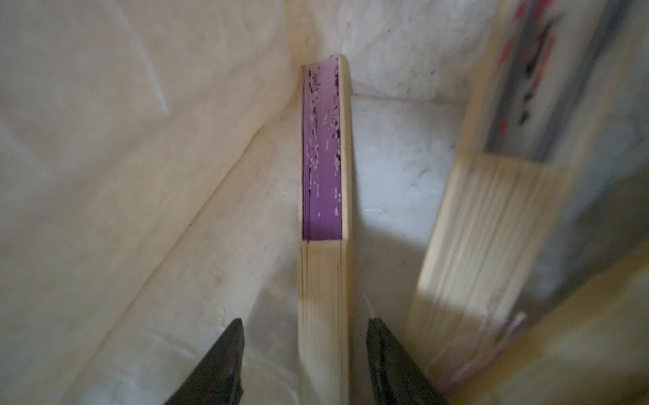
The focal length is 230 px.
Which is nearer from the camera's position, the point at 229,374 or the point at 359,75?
the point at 229,374

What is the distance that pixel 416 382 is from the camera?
6.2 cm

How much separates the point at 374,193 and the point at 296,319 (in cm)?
7.2

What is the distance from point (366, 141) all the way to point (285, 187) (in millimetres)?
55

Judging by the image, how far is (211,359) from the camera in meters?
0.071

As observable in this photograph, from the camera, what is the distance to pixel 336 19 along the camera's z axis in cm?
12.7

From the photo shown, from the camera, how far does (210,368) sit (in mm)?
68

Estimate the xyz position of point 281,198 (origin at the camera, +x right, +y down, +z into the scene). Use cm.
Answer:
(-1.9, -0.2, 13.8)

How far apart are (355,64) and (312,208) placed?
0.087 m

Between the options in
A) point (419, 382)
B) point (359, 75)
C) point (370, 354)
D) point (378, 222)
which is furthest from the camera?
point (359, 75)

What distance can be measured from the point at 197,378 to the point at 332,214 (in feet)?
0.258

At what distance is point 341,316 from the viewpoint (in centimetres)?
10.0

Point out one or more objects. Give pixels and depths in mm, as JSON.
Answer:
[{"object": "purple folding fan", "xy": [322, 158], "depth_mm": 129}]

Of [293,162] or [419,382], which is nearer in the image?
[419,382]

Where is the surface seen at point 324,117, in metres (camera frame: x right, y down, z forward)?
(0.007, -0.047, 0.136)

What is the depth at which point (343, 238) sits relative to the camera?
110 millimetres

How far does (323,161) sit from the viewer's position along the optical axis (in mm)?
128

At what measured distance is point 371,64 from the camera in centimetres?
13.3
